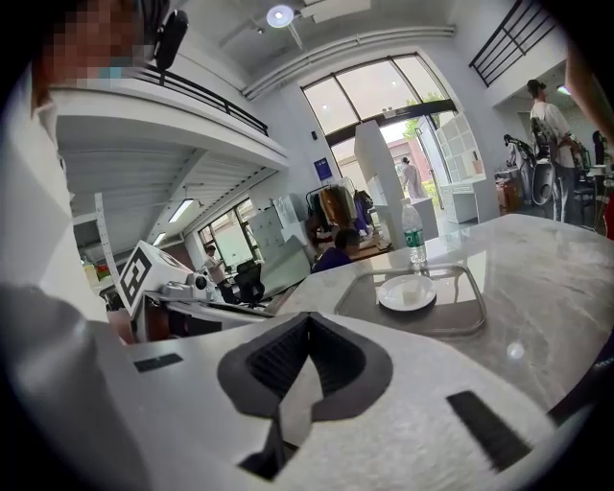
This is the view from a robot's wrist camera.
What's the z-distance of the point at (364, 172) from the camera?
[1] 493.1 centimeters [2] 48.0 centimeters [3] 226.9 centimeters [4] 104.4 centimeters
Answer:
[3] 226.9 centimeters
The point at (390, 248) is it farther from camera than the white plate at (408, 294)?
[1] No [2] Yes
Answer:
[2] Yes
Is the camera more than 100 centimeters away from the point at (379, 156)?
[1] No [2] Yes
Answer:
[2] Yes
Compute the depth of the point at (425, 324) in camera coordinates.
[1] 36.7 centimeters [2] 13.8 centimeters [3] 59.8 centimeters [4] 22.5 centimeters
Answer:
[4] 22.5 centimeters
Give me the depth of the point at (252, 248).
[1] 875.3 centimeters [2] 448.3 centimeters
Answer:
[2] 448.3 centimeters
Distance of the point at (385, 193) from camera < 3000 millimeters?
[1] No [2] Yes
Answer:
[2] Yes
